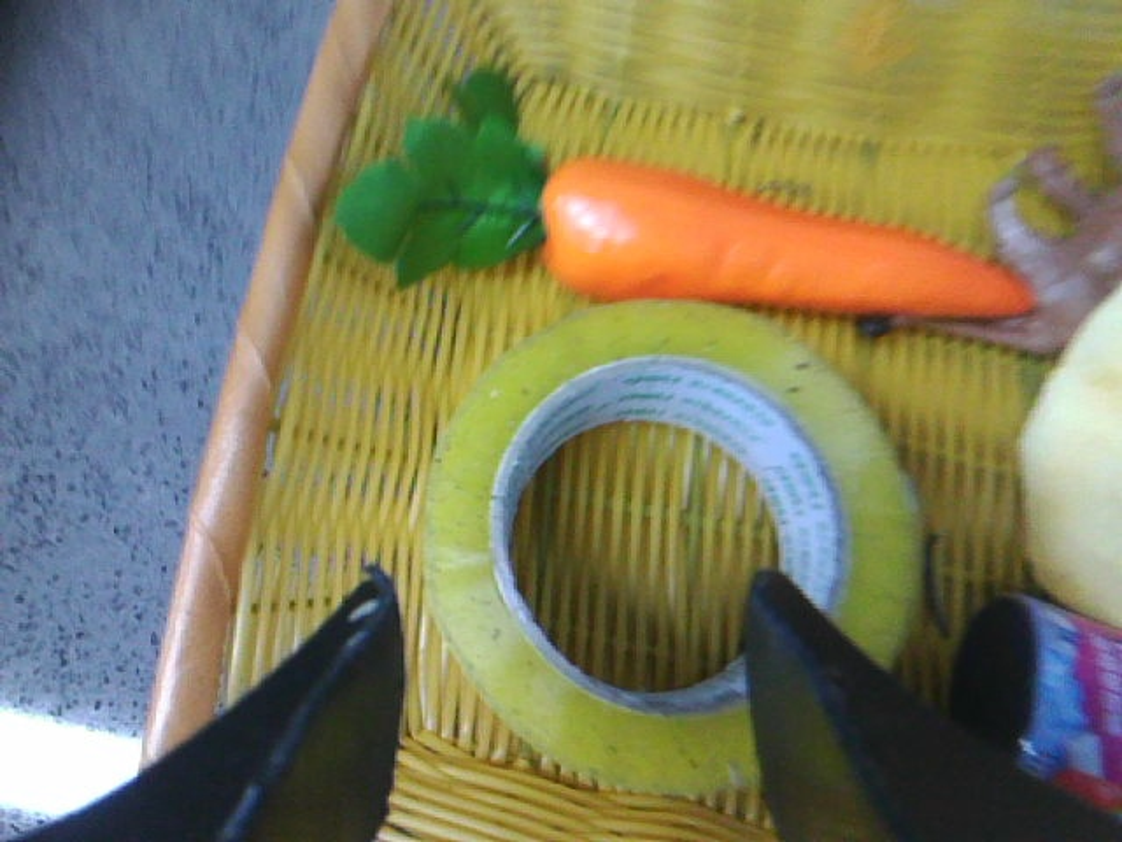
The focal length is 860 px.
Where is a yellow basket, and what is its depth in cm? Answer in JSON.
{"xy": [866, 109], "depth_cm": 28.3}
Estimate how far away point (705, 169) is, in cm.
28.3
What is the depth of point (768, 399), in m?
0.211
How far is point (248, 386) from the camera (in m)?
0.197
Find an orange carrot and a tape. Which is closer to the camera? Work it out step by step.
Orange carrot: pixel (633, 232), depth ≈ 23.9 cm
Tape: pixel (710, 369), depth ≈ 21.3 cm
Compare the depths: 21.3 < 23.9
Closer to the camera: tape
